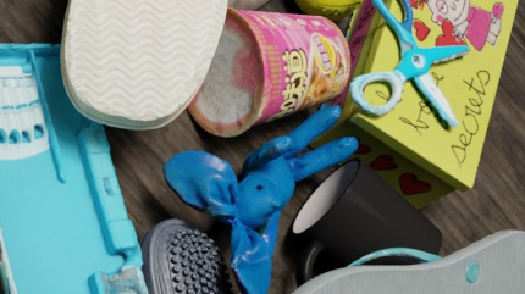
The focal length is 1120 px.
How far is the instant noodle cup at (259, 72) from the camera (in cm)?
85.6
